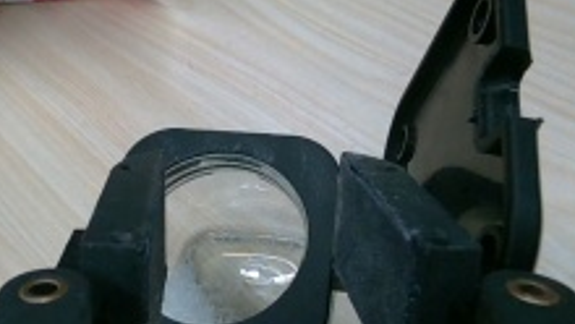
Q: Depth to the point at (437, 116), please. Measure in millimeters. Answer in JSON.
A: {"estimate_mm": 117}
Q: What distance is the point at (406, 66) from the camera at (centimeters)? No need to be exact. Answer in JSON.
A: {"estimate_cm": 30}
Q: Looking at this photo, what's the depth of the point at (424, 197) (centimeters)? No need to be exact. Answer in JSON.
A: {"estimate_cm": 9}
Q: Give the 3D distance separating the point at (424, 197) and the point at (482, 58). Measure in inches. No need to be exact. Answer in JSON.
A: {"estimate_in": 1}
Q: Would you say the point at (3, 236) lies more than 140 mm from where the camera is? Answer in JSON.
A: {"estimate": true}
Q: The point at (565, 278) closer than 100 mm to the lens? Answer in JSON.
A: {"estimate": false}
